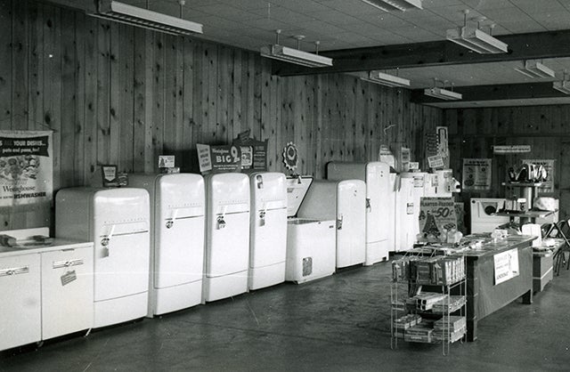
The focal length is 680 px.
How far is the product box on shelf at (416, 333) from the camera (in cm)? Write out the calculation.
Opposite edges: (403, 333), (433, 336)
Physical size ≈ 25.1 cm
Size in pixels = √((433 − 403)² + (336 − 333)²) = 30 px
Depth = focal length × physical size ÷ size in pixels = 680 × 25.1 ÷ 30 = 568.9 cm
